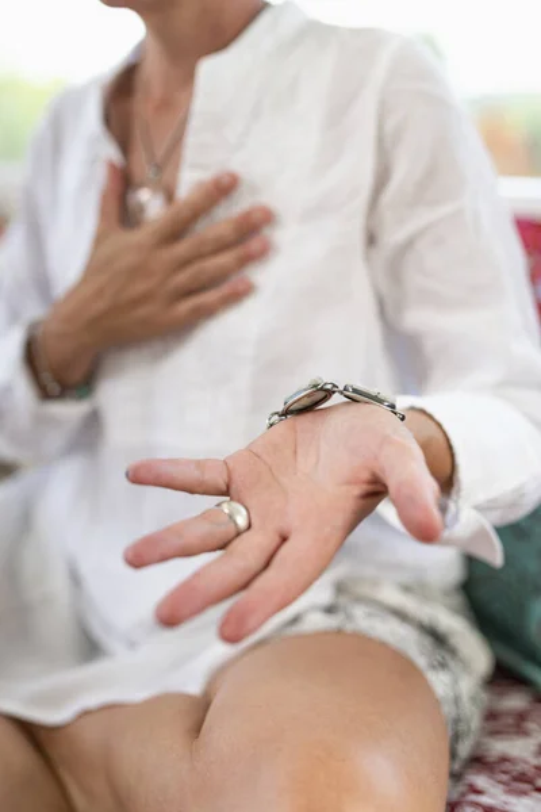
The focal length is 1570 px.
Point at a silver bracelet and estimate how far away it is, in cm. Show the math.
Location: (326, 394)
Endpoints: (269, 414), (391, 398)
Size in the image = √((391 - 269)² + (414 - 398)²) = 123 px
Physical size ≈ 6.4 cm
Depth = focal length × physical size / size in the image = 1570 × 6.4 / 123 = 81.7 cm
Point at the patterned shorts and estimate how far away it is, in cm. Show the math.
Location: (422, 643)
Endpoints: (341, 583), (484, 700)
Size in the image = √((484 - 341)² + (700 - 583)²) = 185 px
Physical size ≈ 12.4 cm
Depth = focal length × physical size / size in the image = 1570 × 12.4 / 185 = 105.2 cm
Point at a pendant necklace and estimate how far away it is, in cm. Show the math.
Location: (154, 168)
Endpoints: (138, 225), (183, 110)
Size in the image = √((183 - 138)² + (225 - 110)²) = 123 px
Physical size ≈ 9.0 cm
Depth = focal length × physical size / size in the image = 1570 × 9.0 / 123 = 114.9 cm
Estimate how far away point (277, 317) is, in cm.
106.2
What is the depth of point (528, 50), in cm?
141.0
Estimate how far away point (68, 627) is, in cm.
117.6
